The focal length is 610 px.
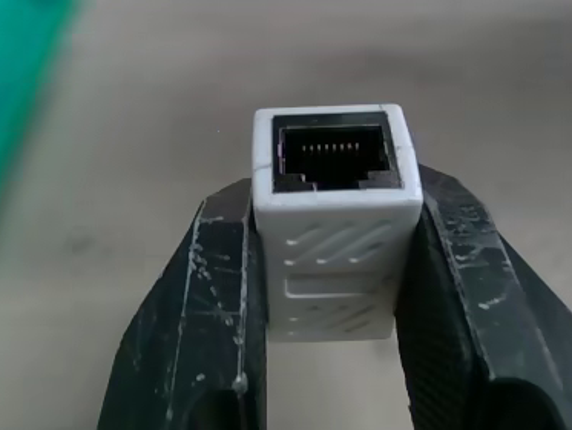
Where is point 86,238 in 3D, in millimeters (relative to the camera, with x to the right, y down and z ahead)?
(-47, 5, 142)

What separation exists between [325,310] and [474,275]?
28 millimetres

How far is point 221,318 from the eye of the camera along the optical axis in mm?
64

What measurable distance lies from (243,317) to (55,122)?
0.431 feet

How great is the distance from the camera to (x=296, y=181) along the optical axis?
0.259ft

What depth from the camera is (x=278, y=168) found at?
8.0 cm

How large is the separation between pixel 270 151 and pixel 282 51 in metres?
0.12

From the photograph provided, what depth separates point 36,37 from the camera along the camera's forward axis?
0.543ft

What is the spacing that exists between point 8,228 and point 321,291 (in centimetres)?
9.5

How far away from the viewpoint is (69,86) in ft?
0.60

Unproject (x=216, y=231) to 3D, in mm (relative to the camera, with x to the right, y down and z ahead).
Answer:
(-9, 2, 75)

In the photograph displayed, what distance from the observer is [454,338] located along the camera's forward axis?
0.206 feet

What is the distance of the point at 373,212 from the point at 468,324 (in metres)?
0.02

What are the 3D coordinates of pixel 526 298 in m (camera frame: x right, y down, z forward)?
(0.025, 0.009, 0.065)

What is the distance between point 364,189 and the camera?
76 millimetres

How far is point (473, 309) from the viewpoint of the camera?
63 millimetres

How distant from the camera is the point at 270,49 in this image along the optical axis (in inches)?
7.74
